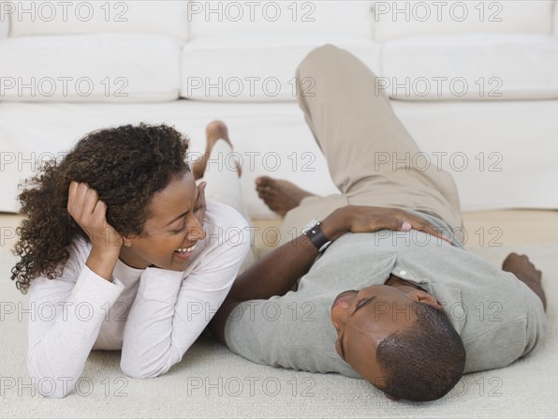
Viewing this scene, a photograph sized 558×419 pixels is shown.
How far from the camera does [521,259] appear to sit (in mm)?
2125

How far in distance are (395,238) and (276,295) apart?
29 cm

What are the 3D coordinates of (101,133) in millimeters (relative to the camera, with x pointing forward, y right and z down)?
(1486, -316, -135)

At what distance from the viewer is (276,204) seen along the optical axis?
8.52 ft

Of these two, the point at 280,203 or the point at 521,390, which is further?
the point at 280,203

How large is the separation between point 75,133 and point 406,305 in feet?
5.34

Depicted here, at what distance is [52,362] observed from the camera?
1512mm

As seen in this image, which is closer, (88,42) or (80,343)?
(80,343)

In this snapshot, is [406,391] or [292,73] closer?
[406,391]

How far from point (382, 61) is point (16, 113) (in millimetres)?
1224

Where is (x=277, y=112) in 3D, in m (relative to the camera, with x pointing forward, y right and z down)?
(2.77, 0.00, -0.32)

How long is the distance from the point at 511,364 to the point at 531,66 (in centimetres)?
132

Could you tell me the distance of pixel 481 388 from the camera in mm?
1604

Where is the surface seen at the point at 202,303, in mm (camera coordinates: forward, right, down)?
(1644, -150, 184)

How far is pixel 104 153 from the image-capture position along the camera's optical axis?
142cm

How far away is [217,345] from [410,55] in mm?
1335

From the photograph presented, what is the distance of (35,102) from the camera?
110 inches

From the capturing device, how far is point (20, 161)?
2748 mm

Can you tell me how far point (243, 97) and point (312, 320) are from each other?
1.31 m

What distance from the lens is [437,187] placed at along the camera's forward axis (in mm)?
2174

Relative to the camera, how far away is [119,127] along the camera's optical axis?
151 cm
